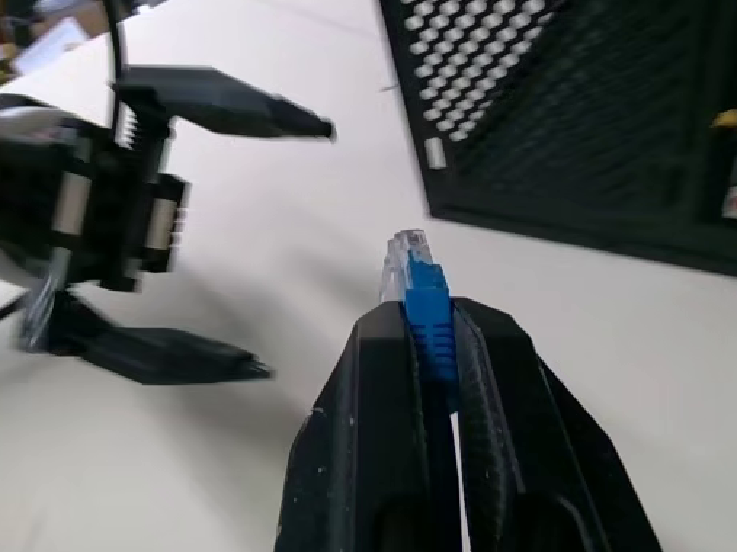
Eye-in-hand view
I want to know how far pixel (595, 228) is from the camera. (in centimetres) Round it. Estimated at 26 centimetres.
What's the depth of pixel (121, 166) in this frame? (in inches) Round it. The camera is 8 inches from pixel (121, 166).
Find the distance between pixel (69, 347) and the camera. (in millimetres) It's about 190 millimetres away.
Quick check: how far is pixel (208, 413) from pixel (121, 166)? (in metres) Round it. It comes to 0.11 metres.
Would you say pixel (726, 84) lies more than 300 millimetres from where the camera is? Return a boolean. False
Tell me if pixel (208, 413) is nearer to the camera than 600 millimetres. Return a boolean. True
